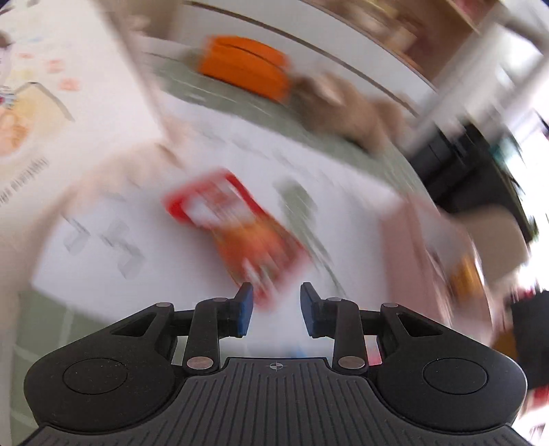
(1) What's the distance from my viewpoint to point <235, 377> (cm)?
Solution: Depth: 5.5 centimetres.
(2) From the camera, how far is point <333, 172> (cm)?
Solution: I'd estimate 38.6 centimetres.
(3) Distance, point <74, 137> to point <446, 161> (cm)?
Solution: Straight line: 245.2 centimetres.
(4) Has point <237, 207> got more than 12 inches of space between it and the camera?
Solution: no
